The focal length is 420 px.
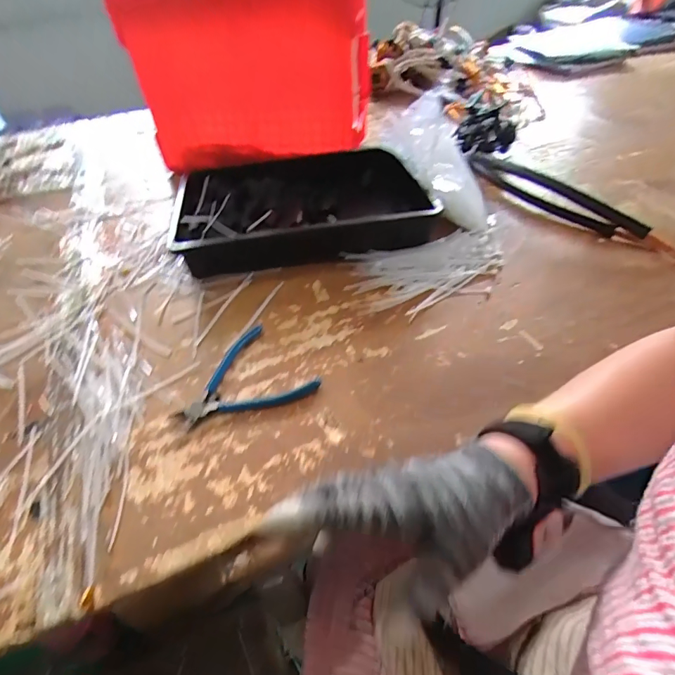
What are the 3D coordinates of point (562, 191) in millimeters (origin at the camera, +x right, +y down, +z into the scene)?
(326, -211, 614)

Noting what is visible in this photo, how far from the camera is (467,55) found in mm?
1036

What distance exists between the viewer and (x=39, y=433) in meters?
0.418

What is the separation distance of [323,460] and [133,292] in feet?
1.209

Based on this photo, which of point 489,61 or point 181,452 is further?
point 489,61

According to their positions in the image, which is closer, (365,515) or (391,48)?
(365,515)

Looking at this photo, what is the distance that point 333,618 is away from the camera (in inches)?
18.14

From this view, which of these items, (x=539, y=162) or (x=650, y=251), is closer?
(x=650, y=251)

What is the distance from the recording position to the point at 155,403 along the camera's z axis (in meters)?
0.447

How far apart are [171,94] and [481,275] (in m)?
0.613

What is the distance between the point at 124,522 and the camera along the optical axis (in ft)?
1.175

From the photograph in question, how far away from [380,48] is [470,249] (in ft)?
2.576

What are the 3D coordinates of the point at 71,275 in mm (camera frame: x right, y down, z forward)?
(-377, -88, 601)

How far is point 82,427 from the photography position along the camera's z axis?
42.0 centimetres

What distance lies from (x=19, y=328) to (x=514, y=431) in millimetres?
578

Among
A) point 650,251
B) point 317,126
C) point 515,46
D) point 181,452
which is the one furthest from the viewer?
point 515,46

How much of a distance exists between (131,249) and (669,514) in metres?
0.695

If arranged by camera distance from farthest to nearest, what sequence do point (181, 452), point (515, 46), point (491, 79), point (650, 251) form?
point (515, 46) > point (491, 79) > point (650, 251) > point (181, 452)

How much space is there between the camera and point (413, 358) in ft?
1.543

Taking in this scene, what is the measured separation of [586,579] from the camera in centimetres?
39.1

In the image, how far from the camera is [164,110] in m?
0.762

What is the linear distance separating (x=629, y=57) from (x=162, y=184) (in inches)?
52.40

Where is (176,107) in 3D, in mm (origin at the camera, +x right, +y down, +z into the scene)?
(-286, -408, 754)
